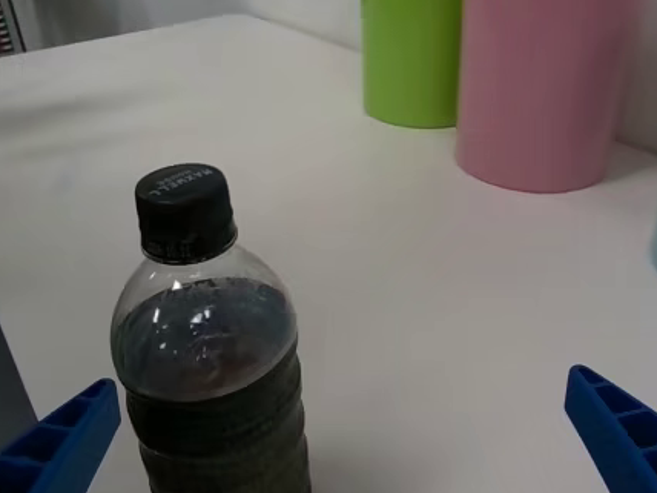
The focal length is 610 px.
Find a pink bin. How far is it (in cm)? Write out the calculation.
Location: (548, 28)
Endpoints: (462, 49), (629, 56)
Span in pixels = √((629 − 462)² + (56 − 49)²) = 167 px
Actual span ≈ 14.2 cm
Depth = focal length × actual span / span in pixels = 610 × 14.2 / 167 = 51.9 cm
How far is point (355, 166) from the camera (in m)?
0.617
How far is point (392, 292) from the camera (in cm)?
43.9
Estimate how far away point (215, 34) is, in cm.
109.3
